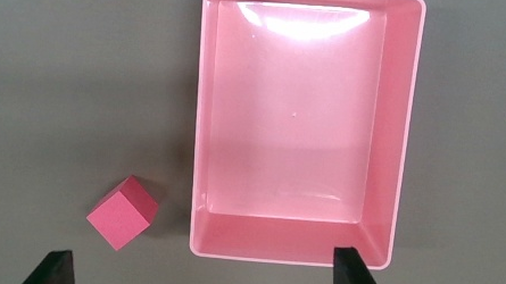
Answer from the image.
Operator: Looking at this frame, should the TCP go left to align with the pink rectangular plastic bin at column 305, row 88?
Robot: no
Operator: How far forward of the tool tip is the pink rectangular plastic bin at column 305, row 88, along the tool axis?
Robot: 0.426 m
